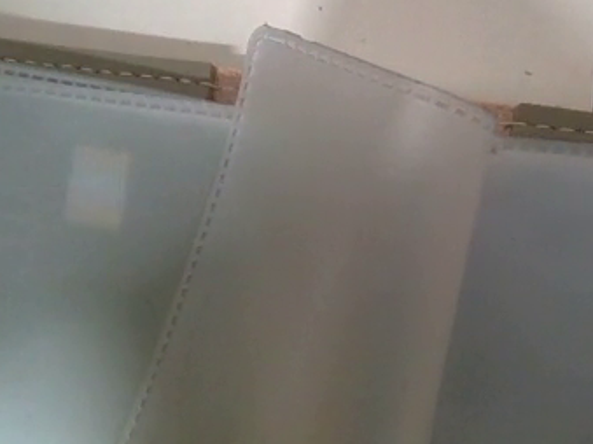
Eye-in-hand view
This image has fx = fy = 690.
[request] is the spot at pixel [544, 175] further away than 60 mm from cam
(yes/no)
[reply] yes
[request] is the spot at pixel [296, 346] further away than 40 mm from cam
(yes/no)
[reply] yes
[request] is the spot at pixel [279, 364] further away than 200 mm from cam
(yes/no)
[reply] no
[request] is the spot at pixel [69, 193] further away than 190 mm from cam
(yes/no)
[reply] no
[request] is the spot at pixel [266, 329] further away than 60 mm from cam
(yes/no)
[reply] yes
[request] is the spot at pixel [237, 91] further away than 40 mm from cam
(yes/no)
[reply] yes
